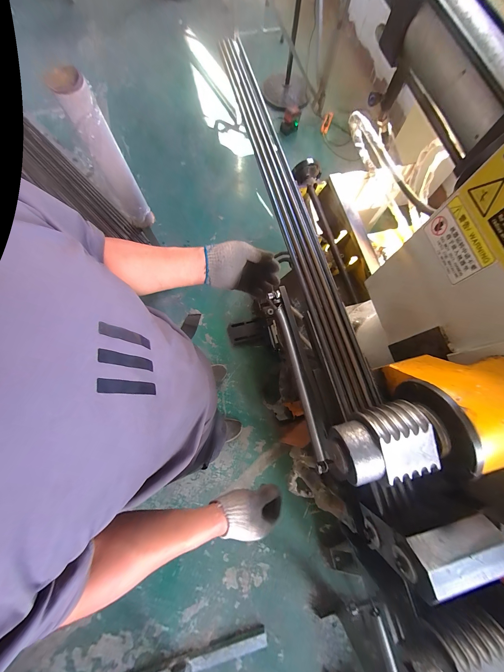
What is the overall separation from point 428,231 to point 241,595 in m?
1.78

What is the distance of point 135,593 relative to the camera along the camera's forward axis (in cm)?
126.3

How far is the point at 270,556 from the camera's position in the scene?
1.31 m

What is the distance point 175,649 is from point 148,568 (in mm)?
1409

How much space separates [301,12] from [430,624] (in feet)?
9.55

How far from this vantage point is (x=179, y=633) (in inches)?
47.39

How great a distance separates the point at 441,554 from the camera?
266 mm

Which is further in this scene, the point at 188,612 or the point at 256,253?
the point at 188,612

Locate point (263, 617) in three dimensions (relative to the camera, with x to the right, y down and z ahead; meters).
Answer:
(0.058, 1.411, 1.240)

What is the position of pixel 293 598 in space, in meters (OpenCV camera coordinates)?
(0.214, 1.343, 1.264)

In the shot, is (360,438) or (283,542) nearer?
(360,438)

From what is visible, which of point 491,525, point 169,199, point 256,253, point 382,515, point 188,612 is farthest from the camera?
point 169,199

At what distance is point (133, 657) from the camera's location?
1166 mm

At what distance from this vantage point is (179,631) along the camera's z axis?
1206mm

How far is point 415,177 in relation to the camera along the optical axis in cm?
120.7

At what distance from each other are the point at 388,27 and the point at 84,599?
107.3 centimetres

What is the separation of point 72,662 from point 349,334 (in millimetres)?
1967

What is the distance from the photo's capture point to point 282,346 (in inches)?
51.71

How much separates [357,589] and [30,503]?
1.69 meters

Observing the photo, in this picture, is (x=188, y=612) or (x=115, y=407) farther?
(x=188, y=612)

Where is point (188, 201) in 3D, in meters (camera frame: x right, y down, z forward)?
(-0.468, -0.993, 1.829)

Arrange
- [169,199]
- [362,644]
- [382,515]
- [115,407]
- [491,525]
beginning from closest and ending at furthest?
[115,407] < [491,525] < [382,515] < [362,644] < [169,199]

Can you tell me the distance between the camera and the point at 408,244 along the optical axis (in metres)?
0.48
